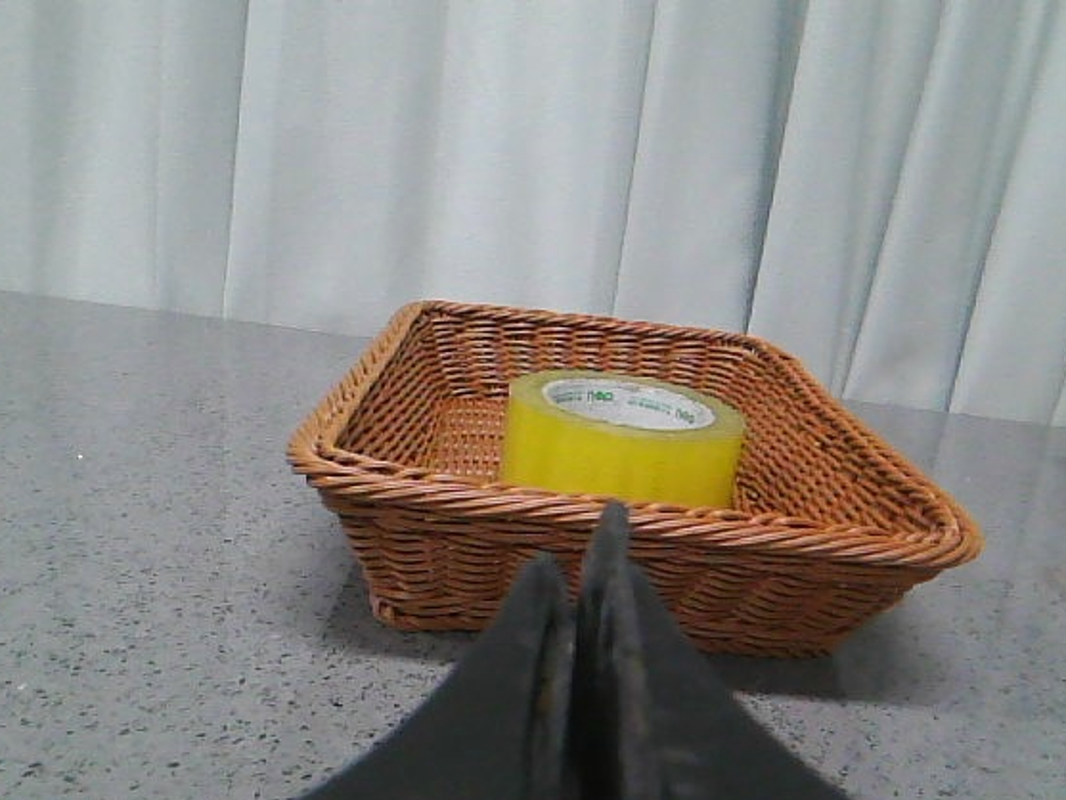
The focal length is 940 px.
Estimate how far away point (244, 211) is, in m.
0.76
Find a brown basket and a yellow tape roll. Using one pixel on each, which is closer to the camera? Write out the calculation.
Brown basket: at (737, 578), depth ≈ 31.6 cm
Yellow tape roll: at (632, 439), depth ≈ 38.6 cm
Depths: 31.6 < 38.6
Closer: brown basket
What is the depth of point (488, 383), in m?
0.61
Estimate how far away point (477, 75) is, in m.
0.73
